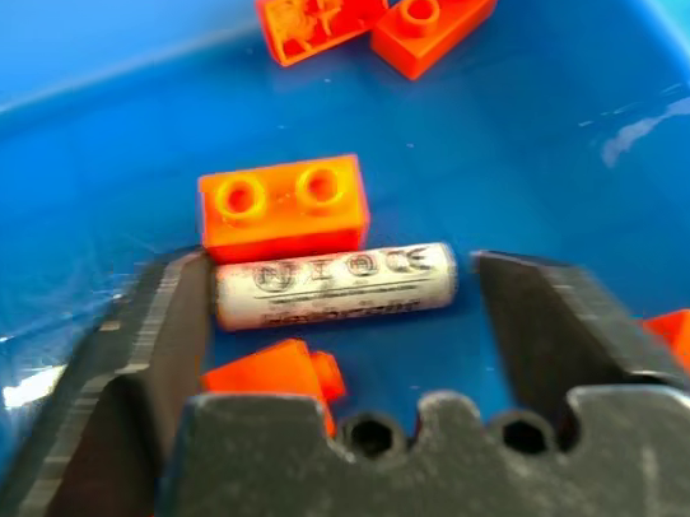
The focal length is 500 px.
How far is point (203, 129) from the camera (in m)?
0.12
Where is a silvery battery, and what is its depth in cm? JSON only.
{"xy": [388, 279], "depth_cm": 10.2}
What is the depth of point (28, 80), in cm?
11.8
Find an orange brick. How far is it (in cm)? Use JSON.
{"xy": [293, 209], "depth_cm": 10.0}
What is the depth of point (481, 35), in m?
0.13
